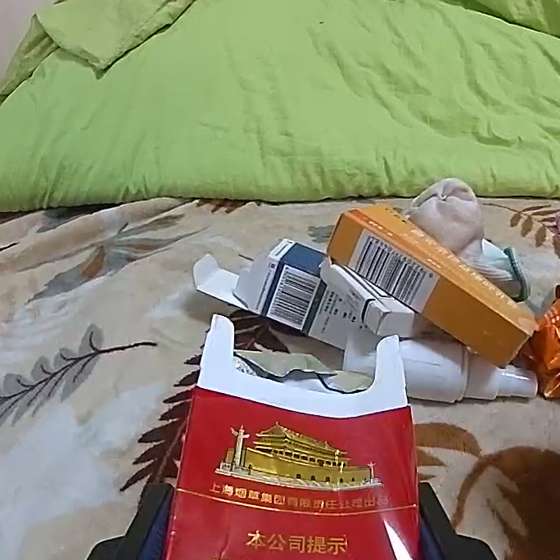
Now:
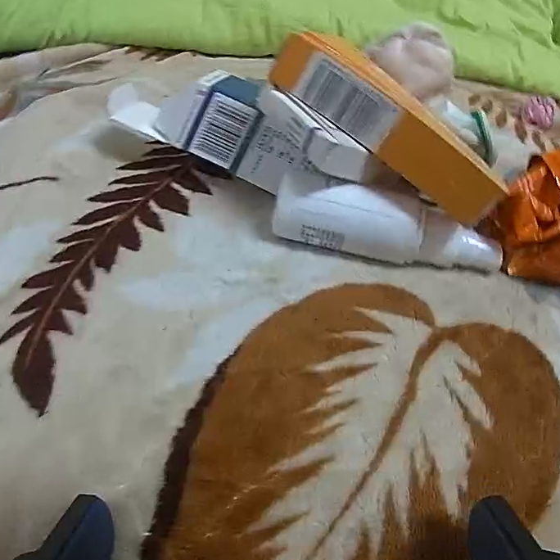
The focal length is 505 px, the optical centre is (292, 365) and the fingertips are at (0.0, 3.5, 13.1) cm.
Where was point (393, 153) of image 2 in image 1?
[435, 312]
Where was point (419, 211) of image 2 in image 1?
[462, 357]
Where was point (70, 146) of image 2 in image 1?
[163, 311]
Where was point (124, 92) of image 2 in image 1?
[206, 263]
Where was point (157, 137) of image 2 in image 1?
[239, 304]
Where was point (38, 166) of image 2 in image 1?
[137, 331]
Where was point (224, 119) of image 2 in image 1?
[294, 287]
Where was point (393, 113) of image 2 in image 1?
[431, 278]
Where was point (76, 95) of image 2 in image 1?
[161, 260]
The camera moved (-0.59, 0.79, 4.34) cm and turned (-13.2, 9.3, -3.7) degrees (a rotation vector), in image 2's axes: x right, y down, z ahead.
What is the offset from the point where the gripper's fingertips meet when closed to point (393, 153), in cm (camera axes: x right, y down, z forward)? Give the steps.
Same point in image 1: (435, 312)
Lens distortion: too large to triangulate
Depth ≈ 17.4 cm
Right of the camera ≈ 3.8 cm
Down from the camera ≈ -7.9 cm
Offset = (right, down, depth) - fingertips = (3.8, -7.9, 17.4) - (0.0, 3.5, 13.1) = (3.8, -11.4, 4.3) cm
Between the fingers? no
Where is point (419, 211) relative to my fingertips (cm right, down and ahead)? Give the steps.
Same point in image 1: (462, 357)
Lens distortion: too large to triangulate
Depth ≈ 19.1 cm
Right of the camera ≈ 5.1 cm
Down from the camera ≈ -6.1 cm
Offset = (right, down, depth) - fingertips = (5.1, -6.1, 19.1) - (0.0, 3.5, 13.1) = (5.1, -9.6, 6.0) cm
Between the fingers? no
